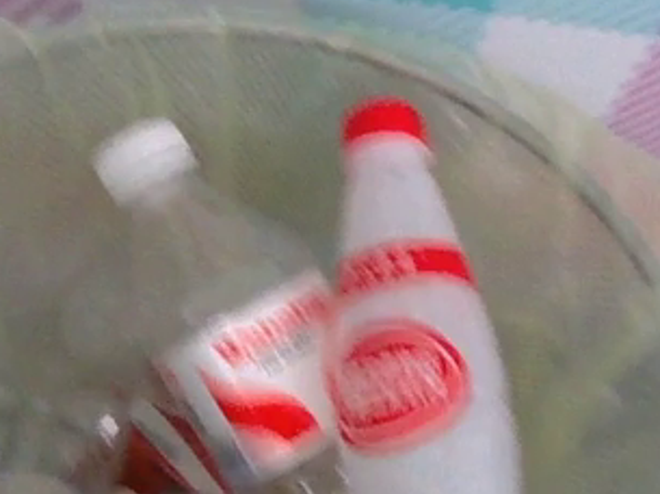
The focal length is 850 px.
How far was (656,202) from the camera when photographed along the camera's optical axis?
0.28 meters

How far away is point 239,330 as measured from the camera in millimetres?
277

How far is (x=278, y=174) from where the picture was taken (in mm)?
344

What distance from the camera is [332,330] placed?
0.27m

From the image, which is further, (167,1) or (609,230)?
(167,1)

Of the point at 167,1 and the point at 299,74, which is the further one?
the point at 167,1

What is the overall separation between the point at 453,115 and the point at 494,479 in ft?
0.45

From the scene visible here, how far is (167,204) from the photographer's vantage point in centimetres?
29.3

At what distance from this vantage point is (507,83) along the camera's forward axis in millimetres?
305

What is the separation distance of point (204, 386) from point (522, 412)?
0.13 metres

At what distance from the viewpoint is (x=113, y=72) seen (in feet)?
1.00

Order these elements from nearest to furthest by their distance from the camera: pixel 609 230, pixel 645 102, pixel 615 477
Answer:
pixel 615 477
pixel 609 230
pixel 645 102

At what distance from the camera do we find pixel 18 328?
0.35m

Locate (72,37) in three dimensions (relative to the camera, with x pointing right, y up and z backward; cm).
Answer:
(-8.3, 6.7, -28.6)

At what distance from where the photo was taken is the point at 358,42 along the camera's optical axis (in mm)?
302

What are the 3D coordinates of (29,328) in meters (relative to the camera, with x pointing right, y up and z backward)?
(-0.123, -0.034, -0.356)

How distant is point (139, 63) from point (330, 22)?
0.10 m

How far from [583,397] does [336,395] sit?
0.343 ft

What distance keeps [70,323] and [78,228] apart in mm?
54

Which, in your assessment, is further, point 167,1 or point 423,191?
point 167,1

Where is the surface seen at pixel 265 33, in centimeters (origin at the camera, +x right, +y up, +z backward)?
(-2.2, 7.3, -29.7)

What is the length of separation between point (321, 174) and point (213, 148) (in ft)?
0.14

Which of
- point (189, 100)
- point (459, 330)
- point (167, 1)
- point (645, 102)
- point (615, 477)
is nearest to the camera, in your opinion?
point (459, 330)
